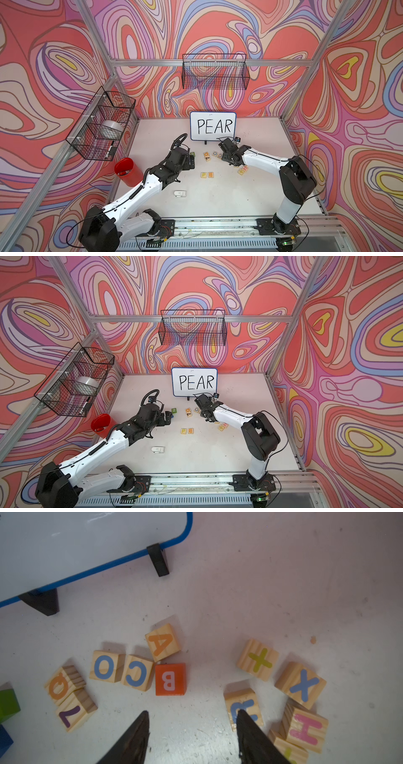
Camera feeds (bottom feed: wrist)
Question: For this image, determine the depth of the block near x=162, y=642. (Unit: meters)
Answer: Roughly 0.151 meters.

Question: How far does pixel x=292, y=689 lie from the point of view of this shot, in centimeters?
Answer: About 13.5 centimeters from the camera.

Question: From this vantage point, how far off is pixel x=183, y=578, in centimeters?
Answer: Maybe 17.0 centimeters.

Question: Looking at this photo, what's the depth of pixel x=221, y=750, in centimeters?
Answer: 14.9 centimeters, roughly.

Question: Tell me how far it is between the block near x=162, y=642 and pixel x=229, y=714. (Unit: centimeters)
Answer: roughly 9.6 centimeters

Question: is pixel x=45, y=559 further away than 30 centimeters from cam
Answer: No.

